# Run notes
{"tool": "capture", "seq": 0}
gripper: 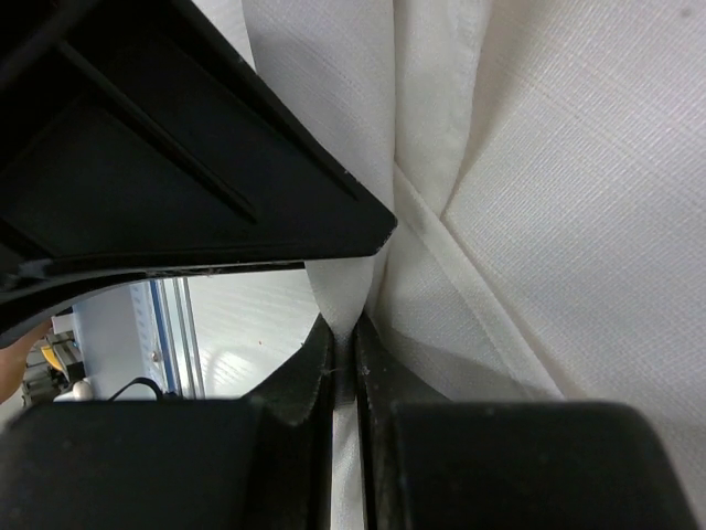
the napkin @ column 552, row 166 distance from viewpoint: 4 inches
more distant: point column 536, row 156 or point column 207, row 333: point column 207, row 333
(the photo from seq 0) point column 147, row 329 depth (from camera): 15 inches
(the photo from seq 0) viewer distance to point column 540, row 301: 4 inches
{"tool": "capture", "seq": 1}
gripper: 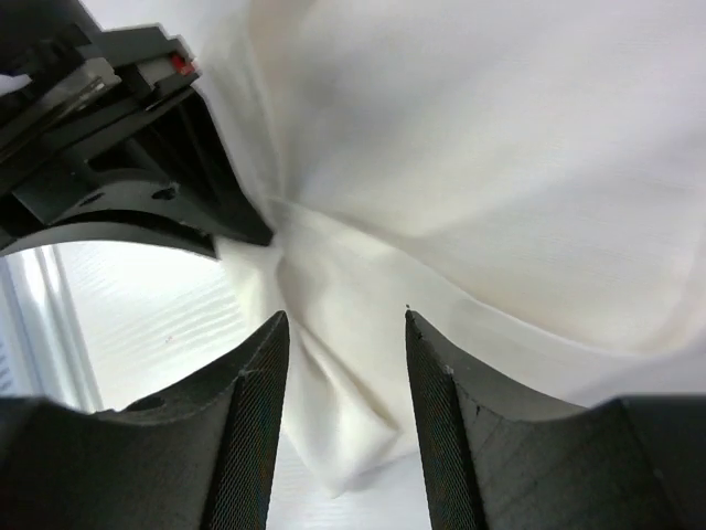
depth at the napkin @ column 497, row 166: 7 inches
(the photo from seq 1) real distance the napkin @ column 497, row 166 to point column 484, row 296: 2 inches
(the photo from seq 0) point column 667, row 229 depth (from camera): 3 inches
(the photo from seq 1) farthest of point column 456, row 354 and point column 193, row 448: point column 456, row 354
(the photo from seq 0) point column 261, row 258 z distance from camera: 4 inches
